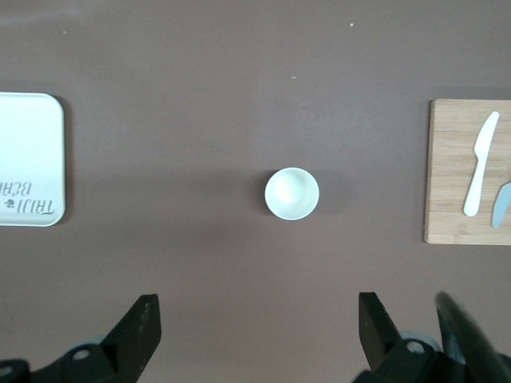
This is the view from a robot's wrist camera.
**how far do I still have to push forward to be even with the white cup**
397 mm along the approach axis.

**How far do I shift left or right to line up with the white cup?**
32 mm right.

